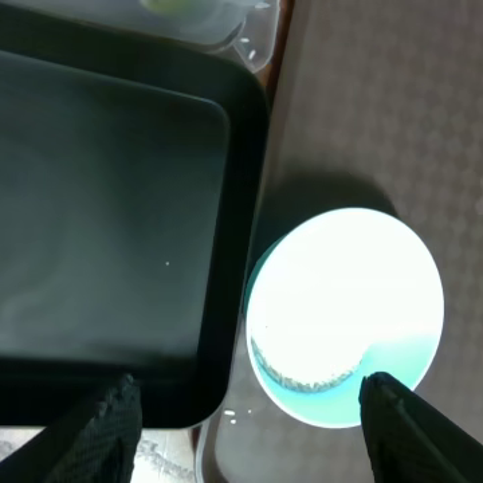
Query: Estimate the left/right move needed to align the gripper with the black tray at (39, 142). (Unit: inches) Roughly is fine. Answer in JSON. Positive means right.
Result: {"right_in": -4}
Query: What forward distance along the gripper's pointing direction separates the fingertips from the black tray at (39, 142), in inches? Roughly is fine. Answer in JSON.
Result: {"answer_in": 6}
